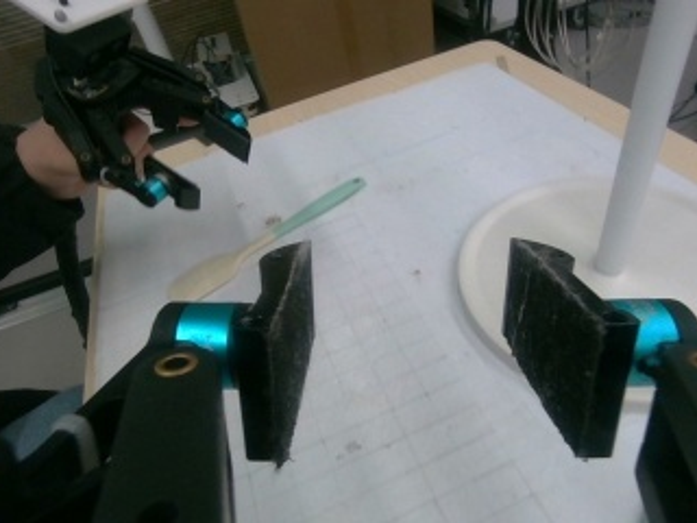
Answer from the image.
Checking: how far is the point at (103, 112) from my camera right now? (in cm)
31.1 centimeters
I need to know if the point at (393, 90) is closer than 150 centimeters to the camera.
yes
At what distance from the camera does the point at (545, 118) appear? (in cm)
49.2 centimeters
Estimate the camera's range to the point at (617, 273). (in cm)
31.6 centimeters
